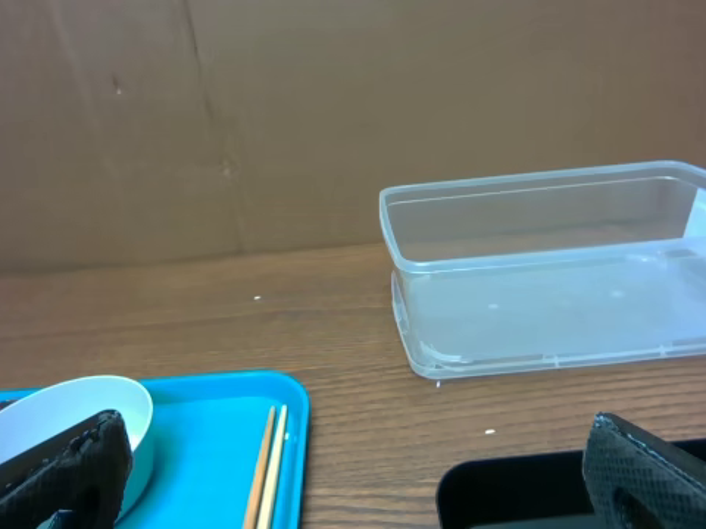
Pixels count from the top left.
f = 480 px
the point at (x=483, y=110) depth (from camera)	565 mm.
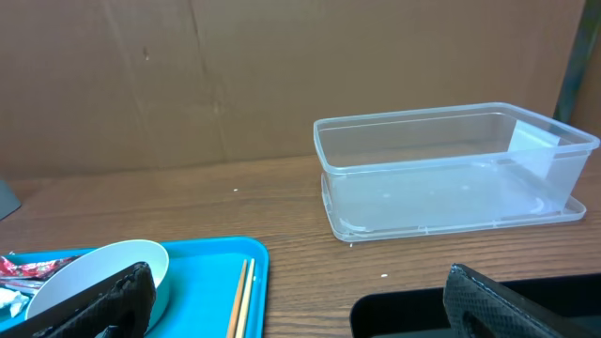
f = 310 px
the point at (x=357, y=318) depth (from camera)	251 mm.
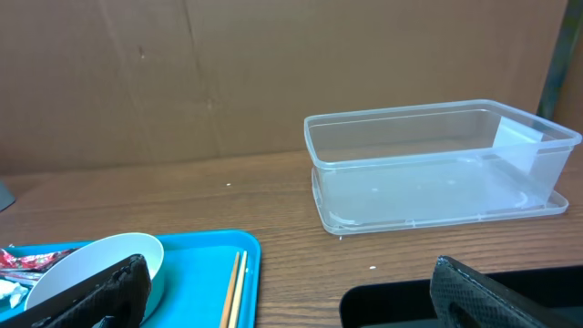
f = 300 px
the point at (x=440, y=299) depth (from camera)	89 mm.
